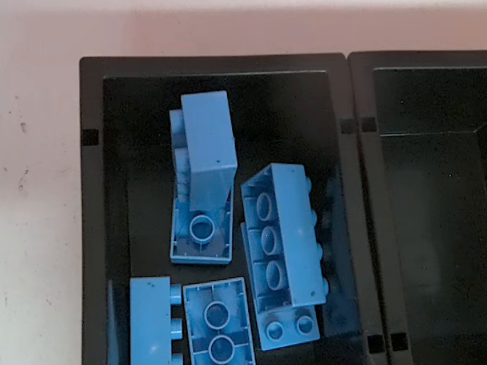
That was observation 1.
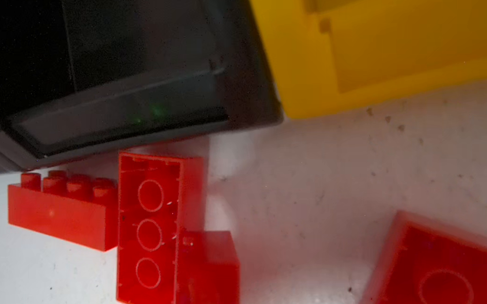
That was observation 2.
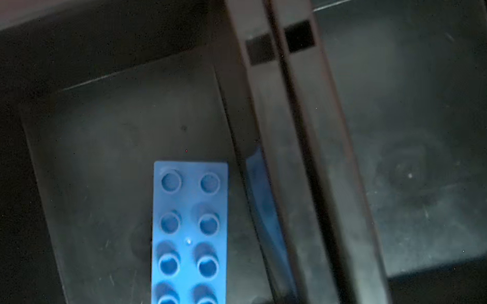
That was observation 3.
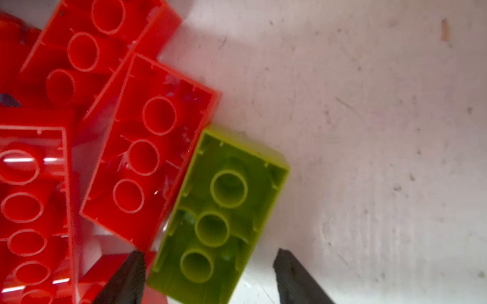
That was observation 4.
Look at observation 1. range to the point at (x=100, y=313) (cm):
18.9
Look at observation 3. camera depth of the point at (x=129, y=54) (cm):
14.0
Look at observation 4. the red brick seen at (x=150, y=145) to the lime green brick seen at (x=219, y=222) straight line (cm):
4.1
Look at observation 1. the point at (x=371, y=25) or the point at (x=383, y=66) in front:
point at (x=383, y=66)
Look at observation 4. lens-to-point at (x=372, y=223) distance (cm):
11.1
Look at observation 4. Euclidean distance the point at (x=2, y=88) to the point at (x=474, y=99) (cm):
18.3
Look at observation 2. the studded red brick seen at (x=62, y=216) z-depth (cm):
14.1
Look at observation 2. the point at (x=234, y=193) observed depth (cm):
14.3
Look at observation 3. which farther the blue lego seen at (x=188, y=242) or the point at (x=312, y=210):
blue lego seen at (x=188, y=242)
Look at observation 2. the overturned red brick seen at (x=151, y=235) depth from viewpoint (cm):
13.3
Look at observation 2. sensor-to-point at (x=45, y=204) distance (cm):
14.4
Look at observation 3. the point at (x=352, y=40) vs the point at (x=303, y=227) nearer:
point at (x=303, y=227)
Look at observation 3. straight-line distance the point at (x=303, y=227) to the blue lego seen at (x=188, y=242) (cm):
6.8
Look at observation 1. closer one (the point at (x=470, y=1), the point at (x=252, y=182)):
point at (x=252, y=182)
